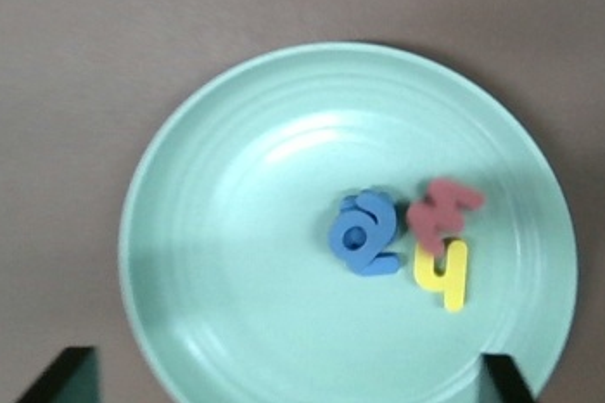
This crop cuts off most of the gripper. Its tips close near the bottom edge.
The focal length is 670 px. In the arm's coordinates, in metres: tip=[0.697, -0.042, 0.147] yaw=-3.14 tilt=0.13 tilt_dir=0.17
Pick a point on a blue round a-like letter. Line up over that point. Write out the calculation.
Blue round a-like letter: at (365, 234)
Going straight down, the gripper lands at: (347, 244)
Offset right in the image ≈ 0.008 m
Offset up in the image ≈ 0.003 m
Image right, in the arm's axes = (cos(yaw), sin(yaw)) = (cos(-3.14), sin(-3.14)) = (-1.000, -0.002)
Image up, in the arm's axes = (-sin(yaw), cos(yaw)) = (0.002, -1.000)
Move = offset right × image right + offset up × image up = 0.008 × (-1.000, -0.002) + 0.003 × (0.002, -1.000) = (-0.008, -0.003) m
Goal = tip + move = (0.697, -0.042) + (-0.008, -0.003) = (0.689, -0.045) m
Length of the move = √((-0.008)² + (-0.003)²) = 0.009 m
Lined up before moving (within 0.02 m)? 0.009 < 0.02, so yes
